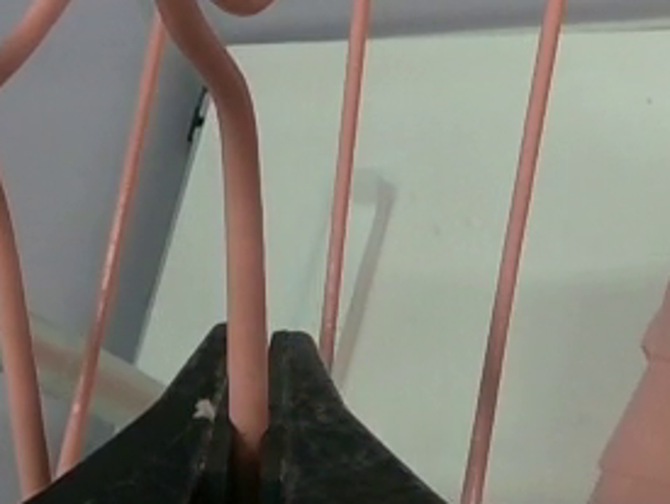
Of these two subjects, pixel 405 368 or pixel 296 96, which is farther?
pixel 296 96

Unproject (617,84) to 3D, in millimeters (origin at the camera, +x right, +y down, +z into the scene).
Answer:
(169, -101, 575)

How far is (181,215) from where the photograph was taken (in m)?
0.650

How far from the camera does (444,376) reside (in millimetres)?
541

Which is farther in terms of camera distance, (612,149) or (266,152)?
(266,152)

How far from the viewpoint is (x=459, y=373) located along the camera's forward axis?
0.538 m

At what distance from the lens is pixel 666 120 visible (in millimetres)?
555

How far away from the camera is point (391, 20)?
0.643 m

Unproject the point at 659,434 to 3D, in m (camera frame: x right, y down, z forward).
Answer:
(0.116, 0.065, 0.345)

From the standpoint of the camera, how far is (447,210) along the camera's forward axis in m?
0.581

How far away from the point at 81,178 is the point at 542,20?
1.029 ft

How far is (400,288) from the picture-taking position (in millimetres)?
572

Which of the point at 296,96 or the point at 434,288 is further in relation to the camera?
the point at 296,96

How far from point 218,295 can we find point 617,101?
0.898 ft

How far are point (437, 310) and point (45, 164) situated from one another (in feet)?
0.833

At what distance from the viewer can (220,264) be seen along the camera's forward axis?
2.041 ft

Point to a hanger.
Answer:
(239, 181)

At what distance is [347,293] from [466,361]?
0.085 metres
